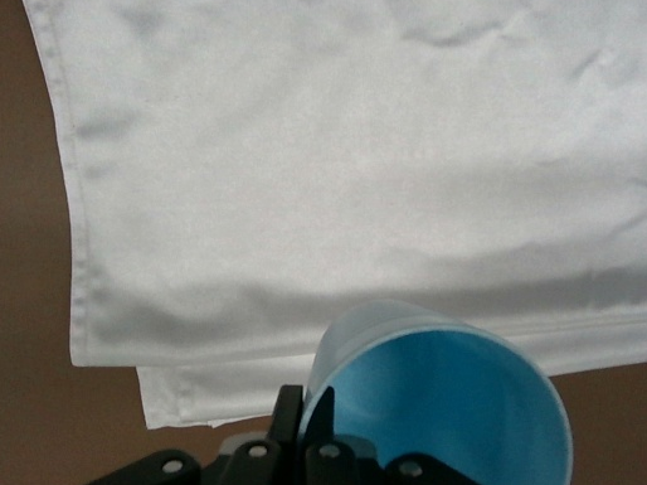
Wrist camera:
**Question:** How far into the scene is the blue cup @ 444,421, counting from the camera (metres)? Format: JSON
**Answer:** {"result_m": 0.194}

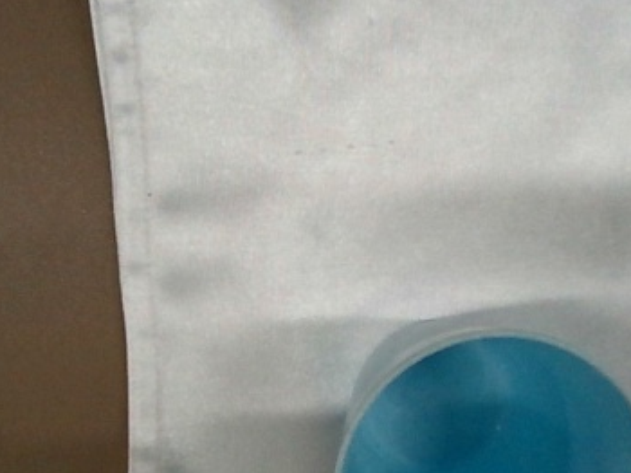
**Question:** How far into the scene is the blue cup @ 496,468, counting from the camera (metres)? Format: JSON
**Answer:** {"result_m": 0.228}

